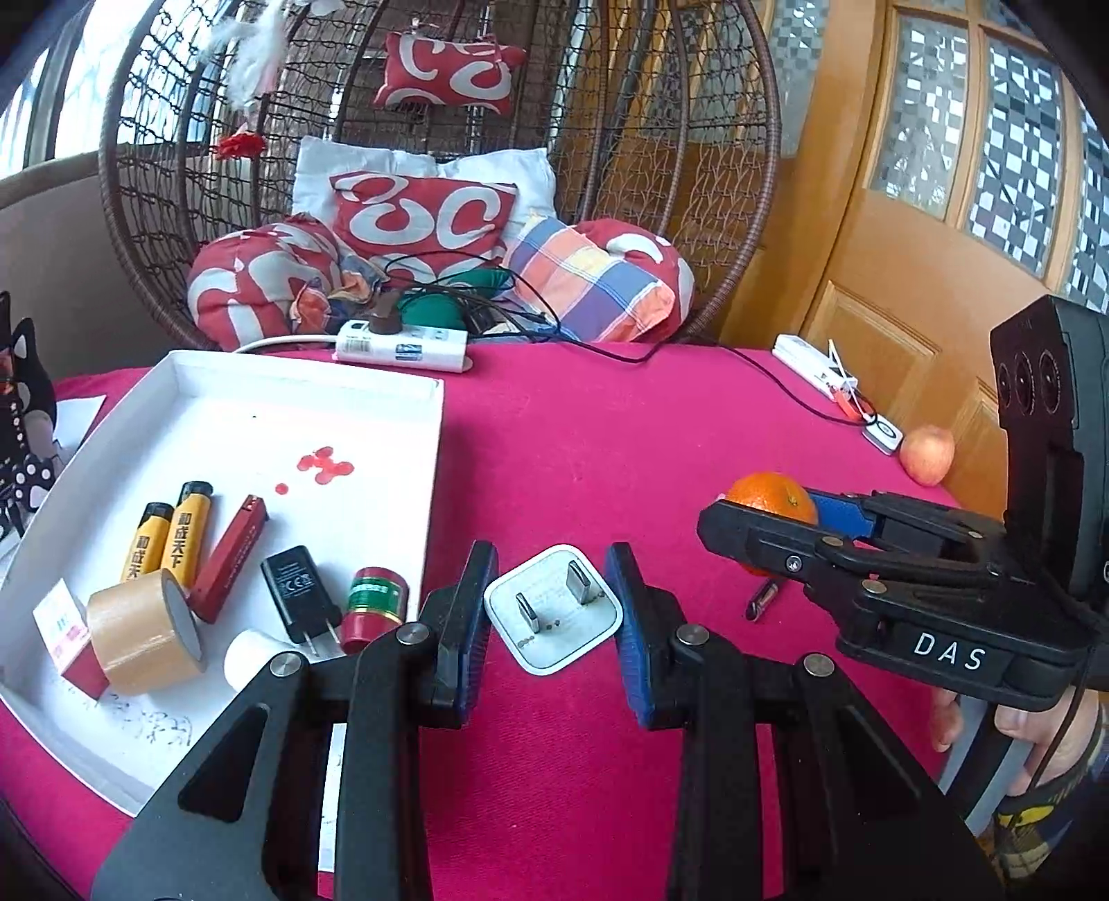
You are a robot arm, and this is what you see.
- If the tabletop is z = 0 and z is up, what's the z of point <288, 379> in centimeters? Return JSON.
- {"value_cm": 3.3}
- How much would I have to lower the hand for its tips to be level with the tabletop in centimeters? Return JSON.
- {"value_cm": 9.5}
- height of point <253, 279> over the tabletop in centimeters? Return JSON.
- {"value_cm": 7.2}
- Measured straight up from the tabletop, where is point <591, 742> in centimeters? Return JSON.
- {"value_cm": 0.0}
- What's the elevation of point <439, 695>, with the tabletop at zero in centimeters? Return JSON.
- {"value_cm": 12.3}
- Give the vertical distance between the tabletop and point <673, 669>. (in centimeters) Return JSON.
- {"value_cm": 12.9}
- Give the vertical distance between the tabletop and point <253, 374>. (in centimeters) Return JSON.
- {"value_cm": 3.6}
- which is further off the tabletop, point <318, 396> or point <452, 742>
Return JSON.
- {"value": "point <318, 396>"}
